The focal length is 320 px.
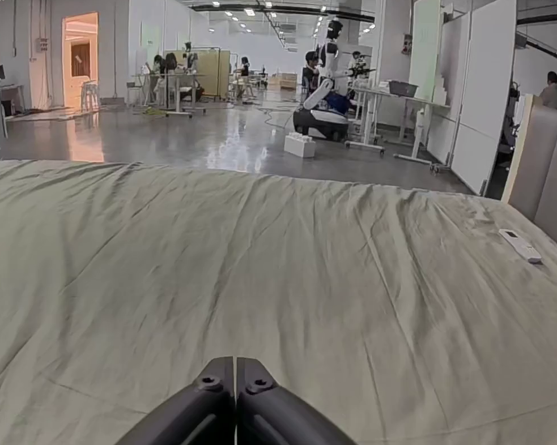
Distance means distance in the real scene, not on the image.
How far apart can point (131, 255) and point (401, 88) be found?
3.659m

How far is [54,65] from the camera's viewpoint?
5.579 meters

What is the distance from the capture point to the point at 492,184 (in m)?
2.436

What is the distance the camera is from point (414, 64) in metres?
3.734

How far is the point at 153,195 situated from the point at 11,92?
7.492m

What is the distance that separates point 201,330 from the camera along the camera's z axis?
35.9cm

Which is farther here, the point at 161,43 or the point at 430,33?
the point at 161,43

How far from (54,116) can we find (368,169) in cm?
571.7

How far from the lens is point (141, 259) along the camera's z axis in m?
0.476

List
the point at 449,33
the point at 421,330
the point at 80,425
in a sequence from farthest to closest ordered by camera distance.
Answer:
the point at 449,33, the point at 421,330, the point at 80,425

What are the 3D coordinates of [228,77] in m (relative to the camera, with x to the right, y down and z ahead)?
(-1.012, -3.087, 6.344)

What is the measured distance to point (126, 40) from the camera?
5561 mm

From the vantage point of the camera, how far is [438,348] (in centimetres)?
36.7

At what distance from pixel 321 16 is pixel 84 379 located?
24.685 ft

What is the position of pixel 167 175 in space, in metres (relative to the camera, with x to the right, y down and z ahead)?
(-0.308, -0.134, 0.854)

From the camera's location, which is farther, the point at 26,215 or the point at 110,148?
the point at 110,148

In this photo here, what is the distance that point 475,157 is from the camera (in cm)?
255.2

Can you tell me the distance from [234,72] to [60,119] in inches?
145.70

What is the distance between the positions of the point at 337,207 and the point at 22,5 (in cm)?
820.6

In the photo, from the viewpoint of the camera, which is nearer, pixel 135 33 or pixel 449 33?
pixel 449 33

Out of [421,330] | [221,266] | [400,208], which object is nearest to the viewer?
[421,330]

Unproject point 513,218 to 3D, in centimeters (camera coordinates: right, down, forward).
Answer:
(70.7, -1.3, 80.7)

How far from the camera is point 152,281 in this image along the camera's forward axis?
17.01 inches
